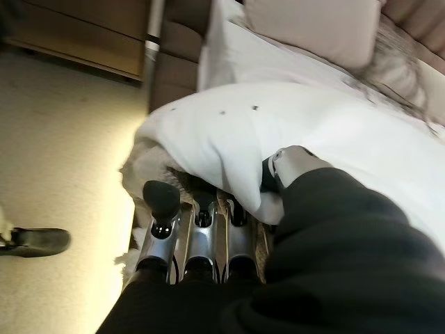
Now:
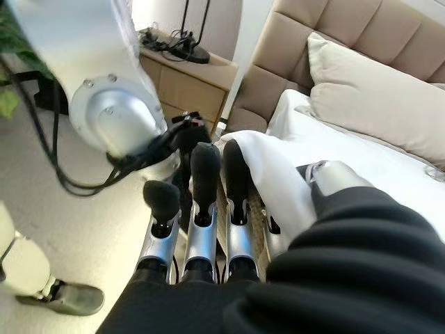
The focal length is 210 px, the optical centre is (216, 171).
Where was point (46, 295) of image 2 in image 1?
[8, 240]
